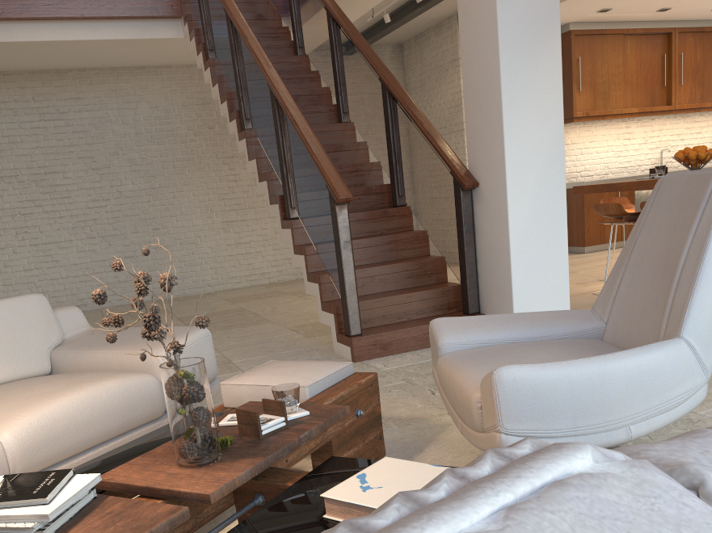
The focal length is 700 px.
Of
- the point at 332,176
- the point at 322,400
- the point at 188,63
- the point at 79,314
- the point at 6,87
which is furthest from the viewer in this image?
the point at 188,63

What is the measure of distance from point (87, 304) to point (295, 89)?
4.18m

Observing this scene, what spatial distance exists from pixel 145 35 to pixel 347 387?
6422 mm

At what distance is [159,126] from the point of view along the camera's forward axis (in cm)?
936

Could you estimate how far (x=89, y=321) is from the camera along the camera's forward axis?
8.01 meters

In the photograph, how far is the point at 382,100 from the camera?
577cm

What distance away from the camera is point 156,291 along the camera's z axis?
9.41 meters

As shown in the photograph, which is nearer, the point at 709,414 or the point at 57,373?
the point at 709,414

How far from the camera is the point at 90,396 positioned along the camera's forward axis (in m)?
2.69

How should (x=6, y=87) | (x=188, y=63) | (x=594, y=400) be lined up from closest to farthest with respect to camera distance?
(x=594, y=400) < (x=6, y=87) < (x=188, y=63)

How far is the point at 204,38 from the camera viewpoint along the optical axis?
284 inches

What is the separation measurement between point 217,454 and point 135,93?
323 inches

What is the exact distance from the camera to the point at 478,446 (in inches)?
84.9

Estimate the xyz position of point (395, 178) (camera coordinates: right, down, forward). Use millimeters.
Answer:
(315, -681, 5748)

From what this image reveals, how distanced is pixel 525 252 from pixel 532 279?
181 mm

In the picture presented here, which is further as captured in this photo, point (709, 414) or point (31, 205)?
point (31, 205)

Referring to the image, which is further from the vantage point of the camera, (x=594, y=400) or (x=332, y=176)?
(x=332, y=176)

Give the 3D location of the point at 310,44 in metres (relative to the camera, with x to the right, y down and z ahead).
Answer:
(-0.43, -2.09, 7.21)

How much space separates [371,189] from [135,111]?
4606mm

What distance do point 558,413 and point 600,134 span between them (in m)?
8.81

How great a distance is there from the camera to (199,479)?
5.68ft

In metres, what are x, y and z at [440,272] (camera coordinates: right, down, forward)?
(0.63, 0.05, 5.29)

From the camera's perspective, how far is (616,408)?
77.3 inches
